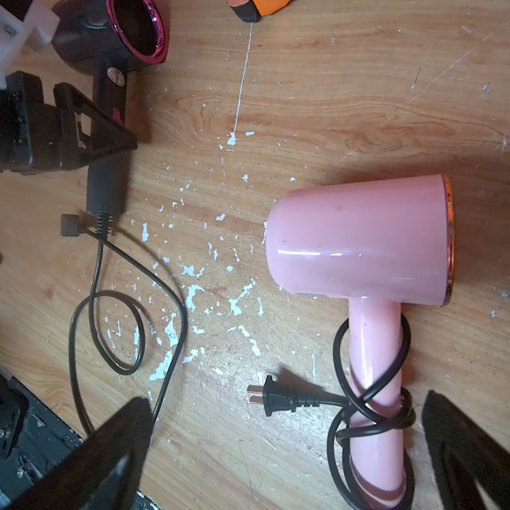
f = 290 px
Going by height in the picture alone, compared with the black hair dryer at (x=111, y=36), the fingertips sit lower.
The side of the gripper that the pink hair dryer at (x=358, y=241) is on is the right.
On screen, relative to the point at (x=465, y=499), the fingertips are higher.
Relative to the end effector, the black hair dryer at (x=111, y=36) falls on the left.
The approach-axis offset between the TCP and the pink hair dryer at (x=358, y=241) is 0.09 meters.
